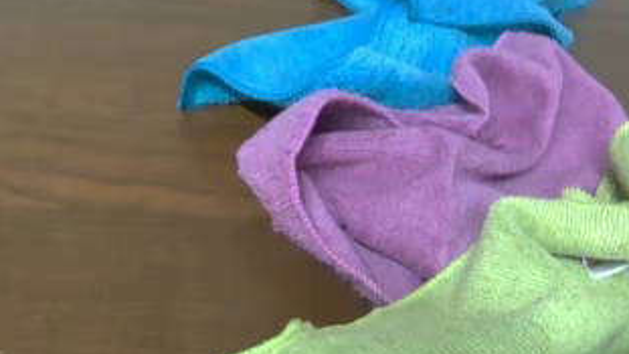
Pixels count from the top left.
What's the depth to the point at (577, 154)? I need it in centimetres. Leave out the unit.
=> 36.7
Depth-wise, which is further back, the point at (340, 235) or the point at (27, 21)?
=> point at (27, 21)
Is the point at (17, 158) located more distant from the camera compared to the point at (19, 245)? True or false?
=> true
Give the depth of the point at (174, 162) relative to the camera. I need it in centimetres. Leave out the unit.
=> 34.5
Find the distance between the point at (492, 183) and the camera. I need it in centimetres. Leave out the unit.
=> 33.3
